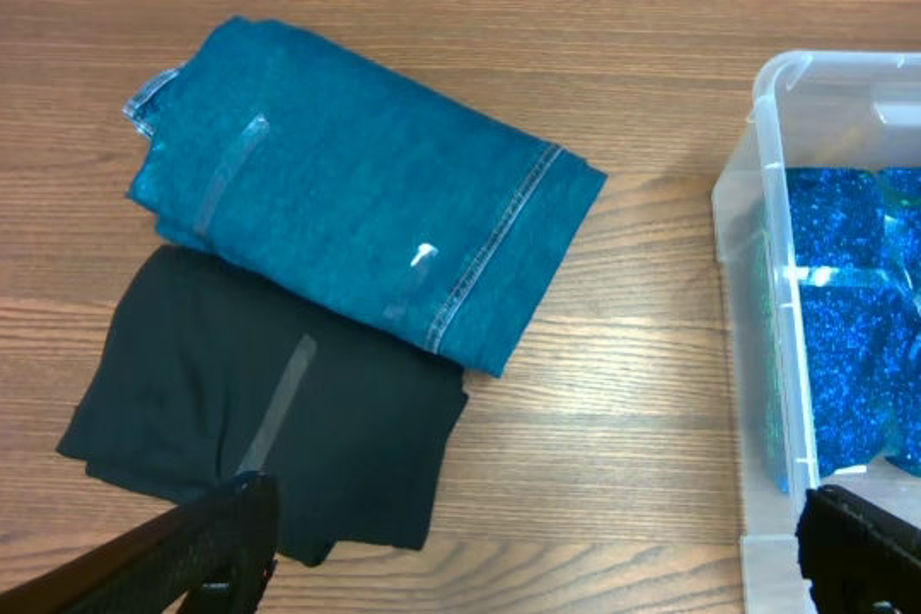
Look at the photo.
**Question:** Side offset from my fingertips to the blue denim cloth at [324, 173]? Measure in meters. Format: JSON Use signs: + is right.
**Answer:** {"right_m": -0.151}

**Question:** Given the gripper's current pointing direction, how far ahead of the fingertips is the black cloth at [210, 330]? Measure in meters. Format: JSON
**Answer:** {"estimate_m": 0.254}

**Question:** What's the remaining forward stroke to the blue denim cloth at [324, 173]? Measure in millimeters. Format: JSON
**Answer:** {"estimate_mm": 311}

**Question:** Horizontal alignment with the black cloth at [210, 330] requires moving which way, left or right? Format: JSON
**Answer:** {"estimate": "left"}

